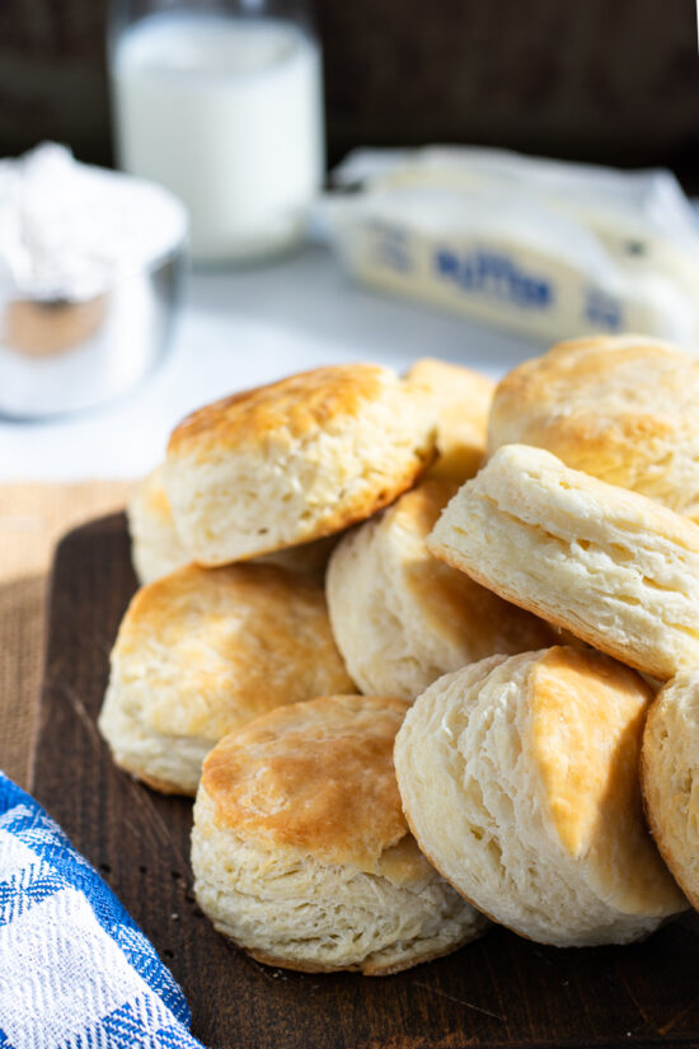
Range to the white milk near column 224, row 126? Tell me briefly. The depth is 76.0 cm.
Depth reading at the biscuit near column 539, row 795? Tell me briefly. Maybe 36.3 cm.
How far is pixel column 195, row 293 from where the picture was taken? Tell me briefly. It's about 82.8 cm away.
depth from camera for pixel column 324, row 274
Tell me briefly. About 84.2 cm.
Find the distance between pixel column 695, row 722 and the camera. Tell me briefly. 36.6 cm or so.
